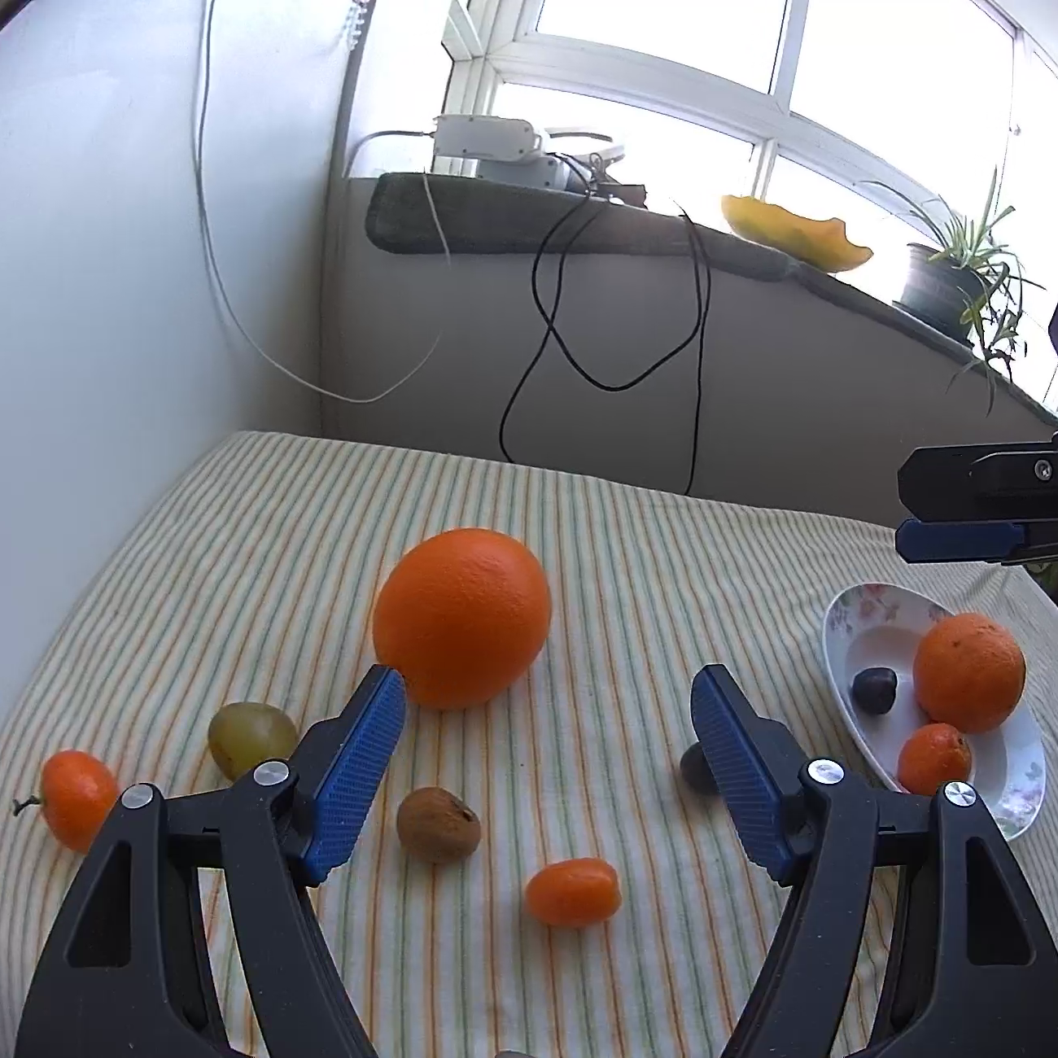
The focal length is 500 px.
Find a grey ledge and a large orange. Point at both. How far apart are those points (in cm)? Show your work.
Grey ledge: pixel (526, 212), depth ≈ 38.9 cm
Large orange: pixel (463, 617), depth ≈ 16.4 cm
Offset across the image ≈ 32.7 cm
Depth offset = 38.9 - 16.4 = 22.5 cm
Total distance = sqrt(offset across the image^2 + depth offset^2) = sqrt(32.7^2 + 22.5^2) = 39.7 cm
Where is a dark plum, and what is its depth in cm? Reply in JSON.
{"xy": [874, 690], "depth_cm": 20.4}
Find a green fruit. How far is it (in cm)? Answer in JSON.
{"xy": [251, 737], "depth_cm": 13.6}
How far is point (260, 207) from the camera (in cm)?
26.8
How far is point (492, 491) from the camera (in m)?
0.309
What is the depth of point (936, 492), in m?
0.096
